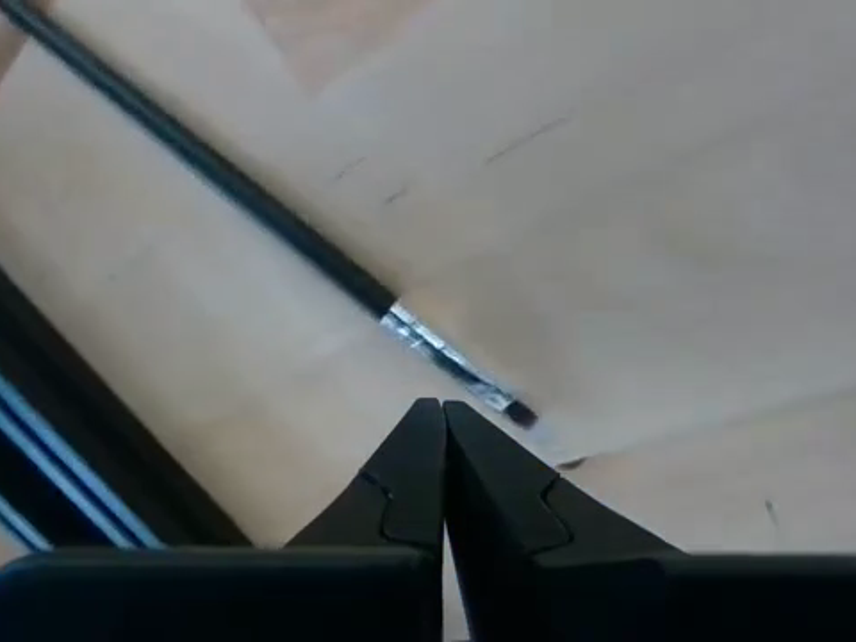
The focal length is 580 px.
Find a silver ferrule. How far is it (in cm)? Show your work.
Position in the image: (421, 339)
Opposite edges: (387, 311), (506, 408)
Apparent span = √((506 − 387)² + (408 − 311)²) = 154 px
Physical span ≈ 3.2 cm
Distance from the camera = focal length × physical span / apparent span = 580 × 3.2 / 154 = 12.1 cm
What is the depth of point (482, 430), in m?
0.085
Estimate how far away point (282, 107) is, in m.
0.102
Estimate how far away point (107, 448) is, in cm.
16.2
